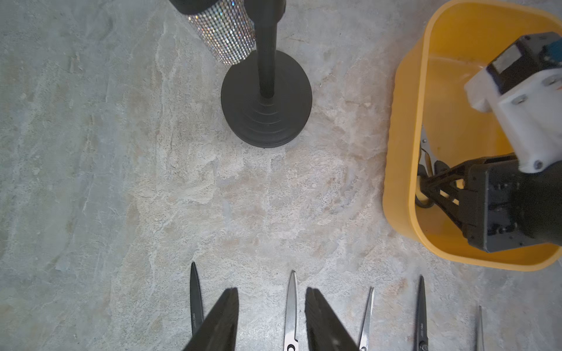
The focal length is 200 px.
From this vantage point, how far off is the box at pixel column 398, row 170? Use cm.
~20.6 centimetres
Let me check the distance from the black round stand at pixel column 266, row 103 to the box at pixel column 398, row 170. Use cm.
~15.9 centimetres
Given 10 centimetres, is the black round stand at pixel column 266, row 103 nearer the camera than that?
No
